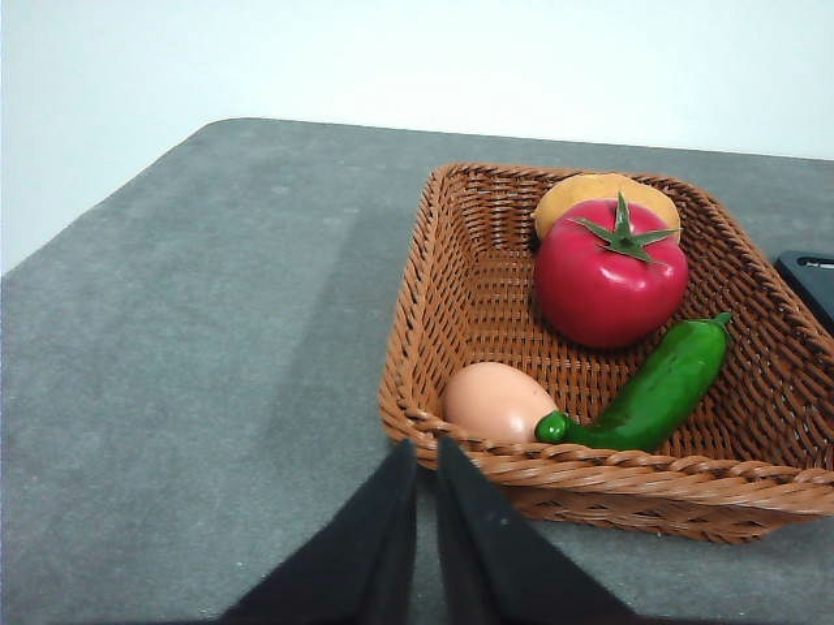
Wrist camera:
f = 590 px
Relative to my fingers, the egg is on my right.
Along the tool axis, the tomato sits beyond the tool tip by 17.9 centimetres.
Compared with the fingertips, the tomato sits off to the side by 9.1 centimetres right.
Straight-line range from the fingertips to the green cucumber: 18.1 centimetres.
